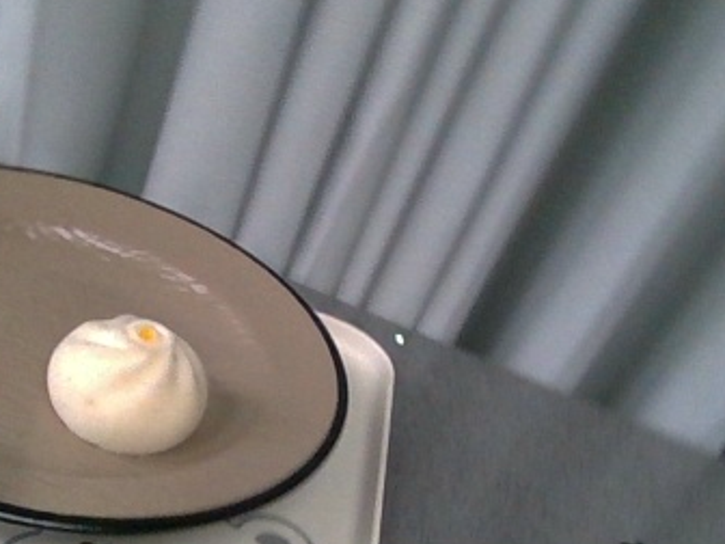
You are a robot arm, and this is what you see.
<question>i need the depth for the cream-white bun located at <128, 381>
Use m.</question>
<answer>About 0.311 meters.</answer>
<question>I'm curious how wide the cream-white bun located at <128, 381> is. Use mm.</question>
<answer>About 61 millimeters.</answer>
